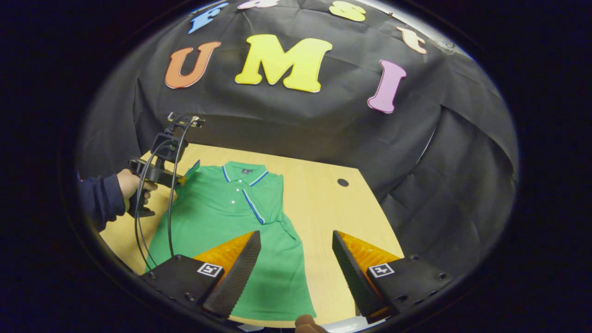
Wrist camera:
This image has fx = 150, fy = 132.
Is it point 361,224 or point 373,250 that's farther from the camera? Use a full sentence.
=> Of the two, point 361,224 and point 373,250, the farther is point 361,224.
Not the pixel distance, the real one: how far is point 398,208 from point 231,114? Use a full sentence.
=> distance from point 398,208 to point 231,114 is roughly 1.118 m
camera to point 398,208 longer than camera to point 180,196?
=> yes
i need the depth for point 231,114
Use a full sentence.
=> Point 231,114 sits 0.560 m from the camera.
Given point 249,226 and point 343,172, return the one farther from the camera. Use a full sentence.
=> Comparing point 249,226 with point 343,172, the object at greater depth is point 343,172.
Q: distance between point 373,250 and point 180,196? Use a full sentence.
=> A string stretched from point 373,250 to point 180,196 would measure 0.498 m.
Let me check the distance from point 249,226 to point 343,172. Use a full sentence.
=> A straight line from point 249,226 to point 343,172 would be 0.531 m long.
